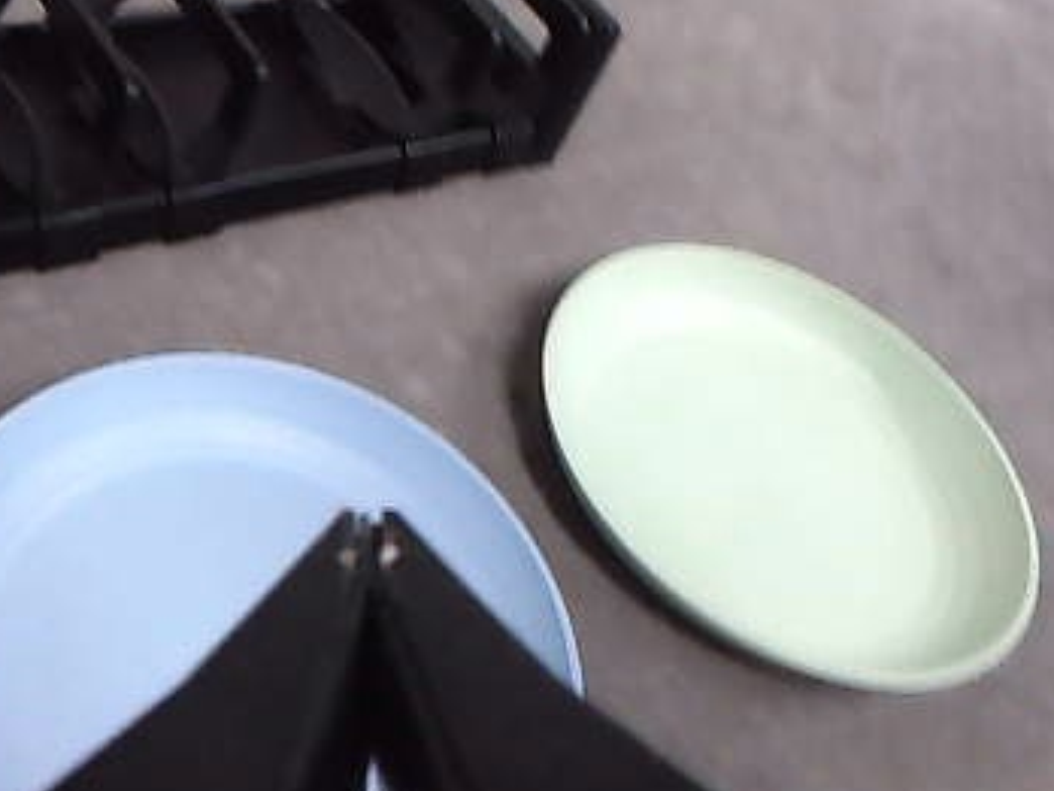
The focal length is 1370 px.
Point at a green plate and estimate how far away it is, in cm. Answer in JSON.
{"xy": [773, 453], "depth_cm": 54.3}
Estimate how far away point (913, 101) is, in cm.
78.0
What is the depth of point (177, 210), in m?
0.51
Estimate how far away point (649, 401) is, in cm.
53.9
